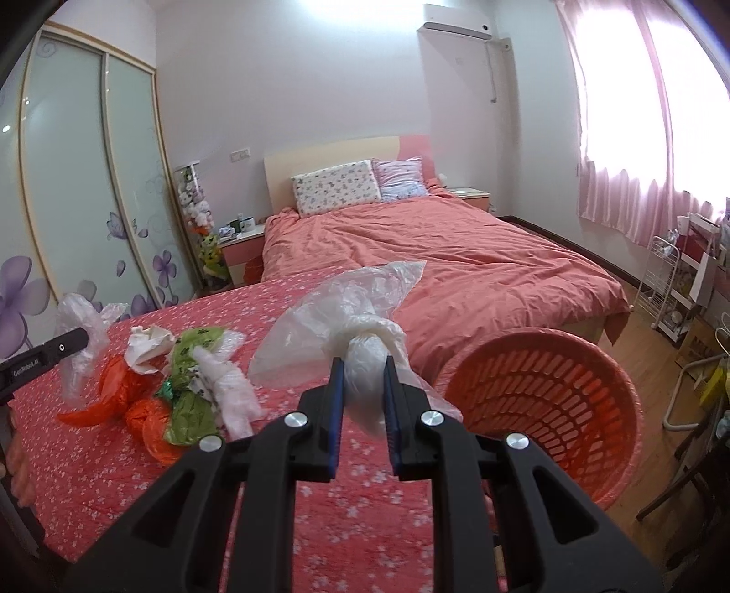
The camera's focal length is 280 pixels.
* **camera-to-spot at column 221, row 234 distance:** 6.7 feet
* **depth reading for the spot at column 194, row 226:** 6.7 feet
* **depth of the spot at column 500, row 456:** 0.2 feet
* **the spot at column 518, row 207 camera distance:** 9.2 feet
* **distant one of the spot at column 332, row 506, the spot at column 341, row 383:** the spot at column 332, row 506
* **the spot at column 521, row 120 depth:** 7.4 feet
